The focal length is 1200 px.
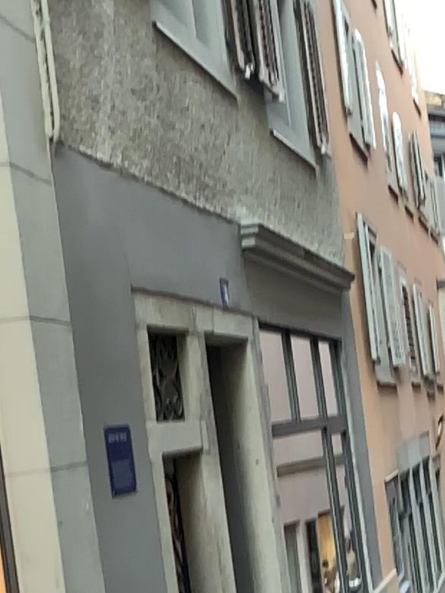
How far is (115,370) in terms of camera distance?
4817mm

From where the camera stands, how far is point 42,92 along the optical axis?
4697 mm

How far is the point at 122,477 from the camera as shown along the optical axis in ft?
15.8

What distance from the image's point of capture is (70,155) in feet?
15.8
